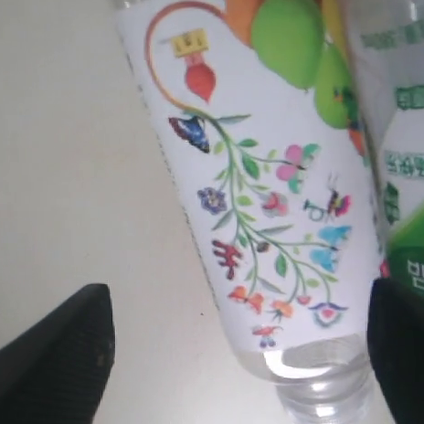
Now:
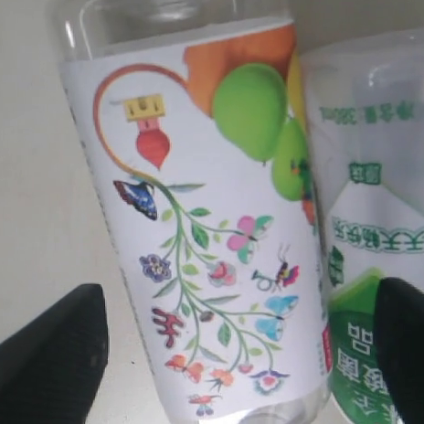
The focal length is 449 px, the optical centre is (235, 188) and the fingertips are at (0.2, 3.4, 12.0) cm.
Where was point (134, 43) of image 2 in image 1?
out of view
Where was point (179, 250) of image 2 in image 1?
[232, 181]
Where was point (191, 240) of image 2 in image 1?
[242, 172]
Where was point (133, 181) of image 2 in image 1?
[186, 116]
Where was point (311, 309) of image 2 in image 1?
[366, 241]
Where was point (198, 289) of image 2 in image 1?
[253, 220]
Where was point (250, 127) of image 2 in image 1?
[289, 55]
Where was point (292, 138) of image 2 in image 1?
[333, 65]
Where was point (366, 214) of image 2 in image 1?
[417, 141]
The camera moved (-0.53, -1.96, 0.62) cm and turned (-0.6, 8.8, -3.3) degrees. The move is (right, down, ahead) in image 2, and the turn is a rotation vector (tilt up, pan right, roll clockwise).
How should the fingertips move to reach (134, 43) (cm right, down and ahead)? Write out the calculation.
Match in image 1: out of view, so can't triangulate
Estimated depth ≈ 10.2 cm
Right of the camera = (x − centre x) × depth / focal length = (134 − 235) × 10.2 / 449 = -2.3 cm
Down from the camera = (y − centre y) × depth / focal length = (43 − 188) × 10.2 / 449 = -3.3 cm
From the fingertips = (right, down, depth) − fingertips = (-2.3, -3.3, 10.2) − (0.2, 3.4, 12.0) = (-2.5, -6.7, -1.8) cm
Between the fingers? no
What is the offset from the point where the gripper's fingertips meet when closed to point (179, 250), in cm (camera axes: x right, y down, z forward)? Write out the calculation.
Match in image 1: (232, 181)
Lens distortion: small
With the camera's turn undone = (232, 181) rotated by (0.6, -8.8, 3.3) degrees = (163, 174)
Shift in y = 174 − 250 = -76 px
Pixels from centre = 174 − 188 = -14 px
Depth = (focal length × move down − pixels from centre × move ahead) / shift = (449 × (-1.96) − (-14) × 0.62) / (-76) = (-880.04 − (-8.68)) / (-76) = -871.36 / (-76) = 11.5 cm
Right of the camera = (x − centre x) × depth / focal length = (179 − 235) × 11.5 / 449 = -1.4 cm
Down from the camera = (y − centre y) × depth / focal length = (250 − 188) × 11.5 / 449 = 1.6 cm
From the fingertips = (right, down, depth) − fingertips = (-1.4, 1.6, 11.5) − (0.2, 3.4, 12.0) = (-1.6, -1.8, -0.5) cm
Between the fingers? no
